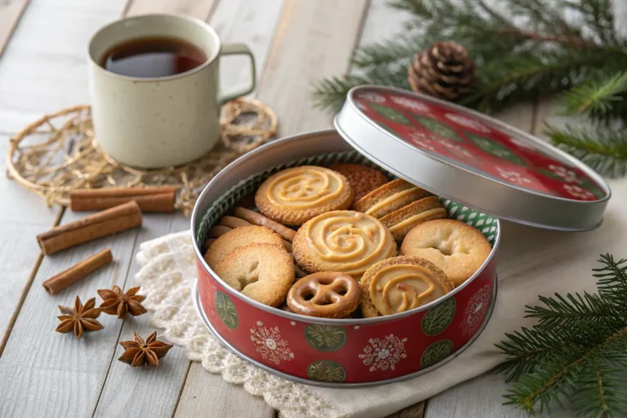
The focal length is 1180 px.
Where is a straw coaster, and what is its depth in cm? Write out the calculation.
Location: (87, 166)
Endpoints: (9, 164), (273, 135)
Size in pixels = sqrt((273 - 9)^2 + (164 - 135)^2) = 266 px
Real size ≈ 20.0 cm
Depth = focal length * real size / size in pixels = 1180 * 20.0 / 266 = 88.7 cm
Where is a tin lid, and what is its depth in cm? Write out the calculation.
Location: (473, 159)
Endpoints: (341, 110), (603, 211)
Size in pixels = sqrt((603 - 341)^2 + (211 - 110)^2) = 281 px
Real size ≈ 18.3 cm
Depth = focal length * real size / size in pixels = 1180 * 18.3 / 281 = 76.8 cm
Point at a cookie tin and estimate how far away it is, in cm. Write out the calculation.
Location: (334, 336)
Endpoints: (192, 226), (459, 351)
Size in pixels = sqrt((459 - 192)^2 + (351 - 226)^2) = 295 px
Real size ≈ 17.5 cm
Depth = focal length * real size / size in pixels = 1180 * 17.5 / 295 = 70.0 cm
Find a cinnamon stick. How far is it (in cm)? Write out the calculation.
Location: (122, 197)
Endpoints: (69, 199), (175, 197)
Size in pixels = sqrt((175 - 69)^2 + (199 - 197)^2) = 106 px
Real size ≈ 7.5 cm
Depth = focal length * real size / size in pixels = 1180 * 7.5 / 106 = 83.5 cm
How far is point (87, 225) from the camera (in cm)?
80.8
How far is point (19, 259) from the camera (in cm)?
79.4
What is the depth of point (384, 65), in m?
0.97
